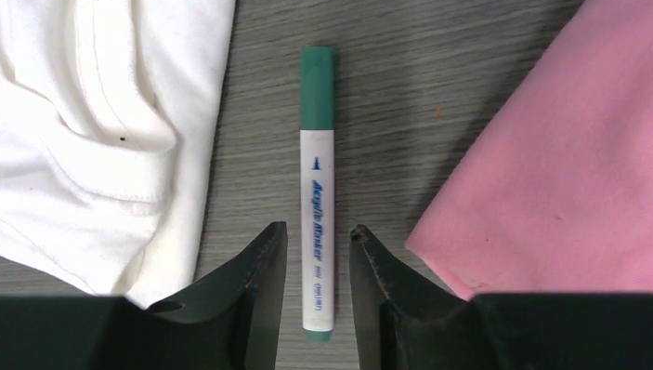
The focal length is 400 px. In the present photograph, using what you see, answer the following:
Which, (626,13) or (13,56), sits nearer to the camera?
(626,13)

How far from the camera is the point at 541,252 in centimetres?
13.0

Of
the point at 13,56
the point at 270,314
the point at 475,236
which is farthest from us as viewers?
the point at 13,56

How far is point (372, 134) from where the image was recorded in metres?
0.158

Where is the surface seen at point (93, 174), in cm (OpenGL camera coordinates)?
(-9.4, 0.4, -16.1)

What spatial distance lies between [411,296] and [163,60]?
0.430 ft

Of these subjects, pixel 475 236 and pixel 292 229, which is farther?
pixel 292 229

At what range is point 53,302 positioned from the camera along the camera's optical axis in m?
0.034

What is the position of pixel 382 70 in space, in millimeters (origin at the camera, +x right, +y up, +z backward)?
(21, 43, -151)

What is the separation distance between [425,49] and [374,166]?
1.87 inches

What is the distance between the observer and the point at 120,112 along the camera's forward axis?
15.9cm

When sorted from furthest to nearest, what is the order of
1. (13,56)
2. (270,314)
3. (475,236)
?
(13,56) > (475,236) > (270,314)

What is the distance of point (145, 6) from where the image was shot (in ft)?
0.499

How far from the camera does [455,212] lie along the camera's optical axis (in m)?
0.143

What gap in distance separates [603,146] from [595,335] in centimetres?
10.6

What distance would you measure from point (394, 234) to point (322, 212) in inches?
1.27

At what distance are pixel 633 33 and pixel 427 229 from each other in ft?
0.278

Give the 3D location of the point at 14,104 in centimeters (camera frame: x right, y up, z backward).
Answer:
(-13.0, 3.4, -16.5)

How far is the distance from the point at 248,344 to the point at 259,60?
11.7 cm

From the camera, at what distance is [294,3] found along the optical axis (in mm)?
153

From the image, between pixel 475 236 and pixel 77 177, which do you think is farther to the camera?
pixel 77 177

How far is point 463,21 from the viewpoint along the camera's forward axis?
14.1 cm

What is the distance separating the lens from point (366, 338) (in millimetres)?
93
